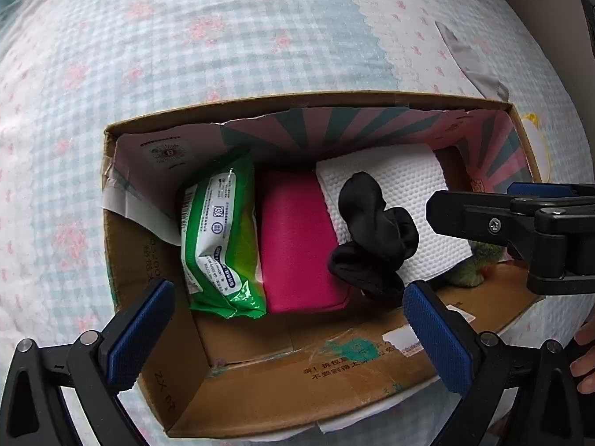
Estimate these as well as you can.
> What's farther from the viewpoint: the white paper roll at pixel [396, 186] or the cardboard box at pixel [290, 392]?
My answer is the white paper roll.
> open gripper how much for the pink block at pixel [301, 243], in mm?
That'd be about 53 mm.
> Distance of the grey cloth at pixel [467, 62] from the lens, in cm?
Roughly 29.4 cm.
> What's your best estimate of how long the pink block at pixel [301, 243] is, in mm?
I'd put the pink block at pixel [301, 243] at 97 mm.
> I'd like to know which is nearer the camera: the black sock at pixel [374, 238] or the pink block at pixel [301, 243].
The black sock.
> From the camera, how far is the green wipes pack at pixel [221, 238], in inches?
6.2 in.
